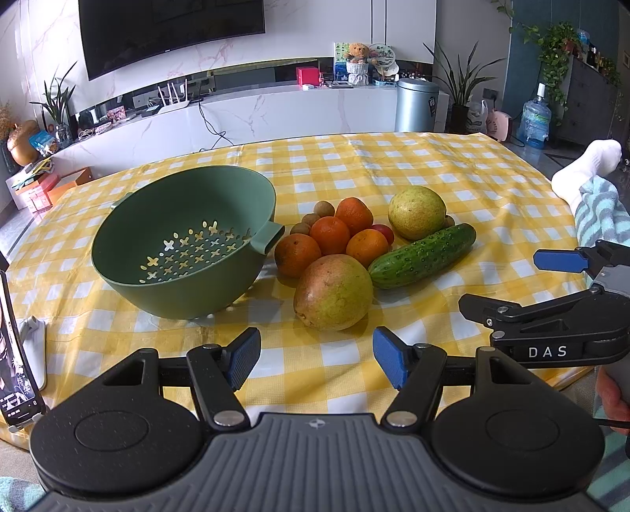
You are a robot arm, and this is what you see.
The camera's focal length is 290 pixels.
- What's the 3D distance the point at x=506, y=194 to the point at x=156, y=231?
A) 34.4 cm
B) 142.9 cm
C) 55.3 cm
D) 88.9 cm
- C)
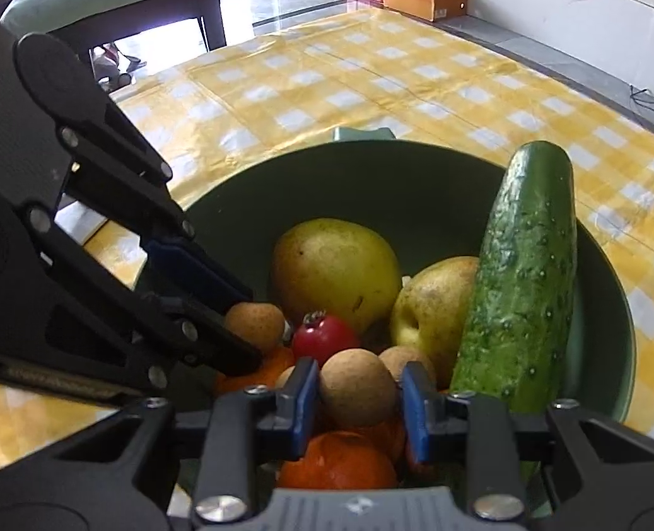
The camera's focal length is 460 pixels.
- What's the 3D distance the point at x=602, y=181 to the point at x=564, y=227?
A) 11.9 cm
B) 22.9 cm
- B)
